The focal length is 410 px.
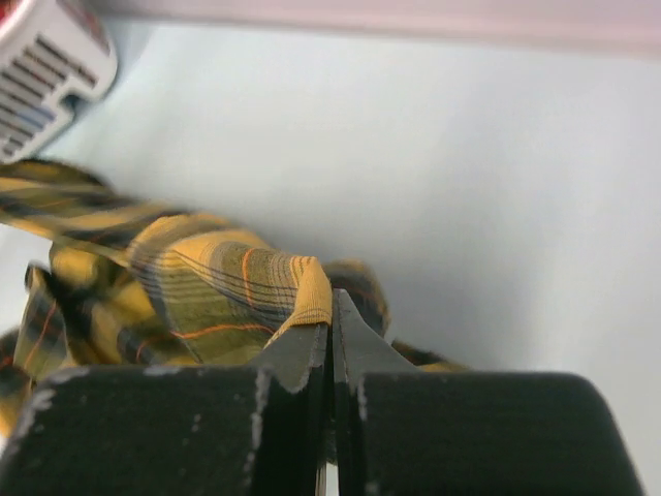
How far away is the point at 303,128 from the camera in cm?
51.2

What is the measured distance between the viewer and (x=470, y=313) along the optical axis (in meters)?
0.379

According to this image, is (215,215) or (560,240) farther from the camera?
(215,215)

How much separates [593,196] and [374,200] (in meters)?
0.216

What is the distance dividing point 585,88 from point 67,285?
63.1 centimetres

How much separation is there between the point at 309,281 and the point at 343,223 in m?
0.320

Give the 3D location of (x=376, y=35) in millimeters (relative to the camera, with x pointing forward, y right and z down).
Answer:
(527, 60, -274)

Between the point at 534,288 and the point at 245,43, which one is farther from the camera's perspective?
the point at 245,43

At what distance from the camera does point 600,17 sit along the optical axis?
402 mm

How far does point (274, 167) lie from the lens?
0.505 m

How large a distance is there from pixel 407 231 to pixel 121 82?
1.779 feet

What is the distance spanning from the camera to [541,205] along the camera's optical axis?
0.392 metres

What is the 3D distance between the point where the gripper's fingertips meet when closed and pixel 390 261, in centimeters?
27.8

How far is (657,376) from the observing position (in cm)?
32.3

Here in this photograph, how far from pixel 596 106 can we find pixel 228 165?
428 millimetres

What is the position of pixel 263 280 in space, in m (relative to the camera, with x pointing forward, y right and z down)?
(0.159, -0.027, 0.014)

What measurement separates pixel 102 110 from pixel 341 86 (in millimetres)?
402

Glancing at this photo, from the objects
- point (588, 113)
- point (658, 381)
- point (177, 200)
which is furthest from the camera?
point (177, 200)

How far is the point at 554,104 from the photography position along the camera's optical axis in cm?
42.6

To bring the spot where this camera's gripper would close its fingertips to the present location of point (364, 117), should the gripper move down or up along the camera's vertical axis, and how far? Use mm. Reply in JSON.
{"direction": "up", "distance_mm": 172}

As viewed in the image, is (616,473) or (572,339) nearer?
(616,473)

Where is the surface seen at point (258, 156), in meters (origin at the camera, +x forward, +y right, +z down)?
(0.518, -0.093, -0.113)

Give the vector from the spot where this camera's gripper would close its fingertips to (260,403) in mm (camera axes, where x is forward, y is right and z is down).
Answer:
(-116, -5, -3)

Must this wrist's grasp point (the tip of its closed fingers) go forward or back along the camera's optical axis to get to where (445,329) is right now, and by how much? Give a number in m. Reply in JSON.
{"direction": "forward", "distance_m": 0.232}

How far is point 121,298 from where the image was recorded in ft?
1.529

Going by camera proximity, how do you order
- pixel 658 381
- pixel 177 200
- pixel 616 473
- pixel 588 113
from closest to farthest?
pixel 616 473 < pixel 658 381 < pixel 588 113 < pixel 177 200

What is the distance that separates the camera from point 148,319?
441 mm
